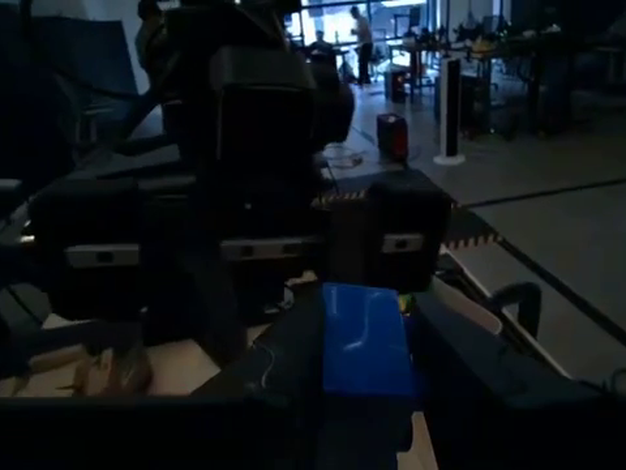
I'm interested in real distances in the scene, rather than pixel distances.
The straight-line distance between the spot at pixel (578, 123) and the spot at pixel (331, 391) is 5.545 m.
Measured from the camera, the spot at pixel (382, 346) is 0.093 m away.
In this image, the depth of the spot at pixel (390, 387) is roughly 0.085 m.
The distance between the lens and the spot at pixel (331, 391) is 0.083 m.
Measured from the camera, the spot at pixel (587, 136) is 4.246 m away.
The camera is separated from the spot at pixel (338, 451) by 0.091 m.
